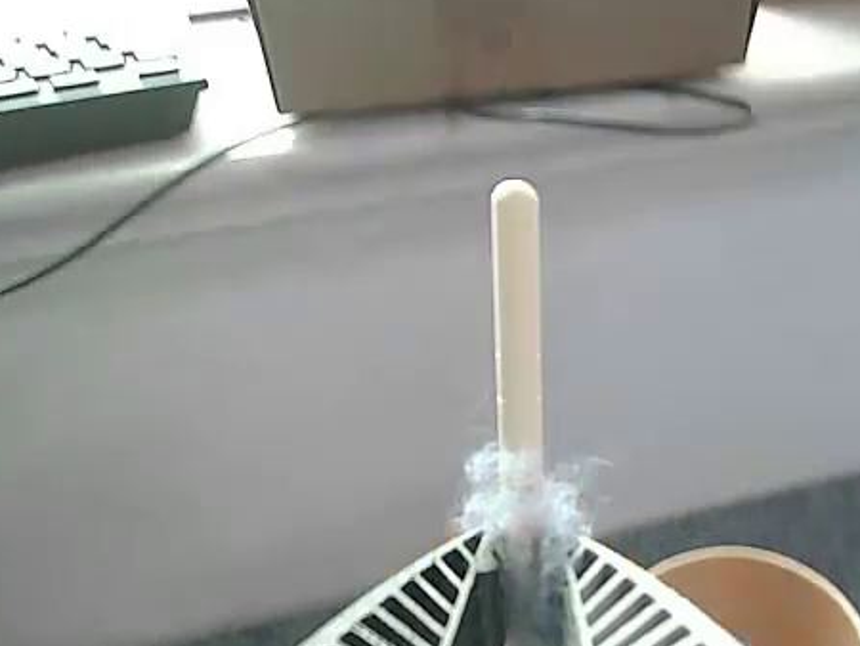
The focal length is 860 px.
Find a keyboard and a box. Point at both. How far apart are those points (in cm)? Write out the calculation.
Keyboard: pixel (41, 86), depth: about 29.4 cm
Box: pixel (501, 21), depth: about 30.8 cm
Gap across the image: about 15.9 cm
Depth gap = 30.8 - 29.4 = 1.4 cm
Straight-line distance = sqrt(gap across the image^2 + depth gap^2) = sqrt(15.9^2 + 1.4^2) = 16.0 cm
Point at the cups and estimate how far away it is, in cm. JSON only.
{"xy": [780, 629], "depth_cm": 26.9}
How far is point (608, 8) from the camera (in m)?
0.312
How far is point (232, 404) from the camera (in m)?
0.409
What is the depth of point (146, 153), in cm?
30.5
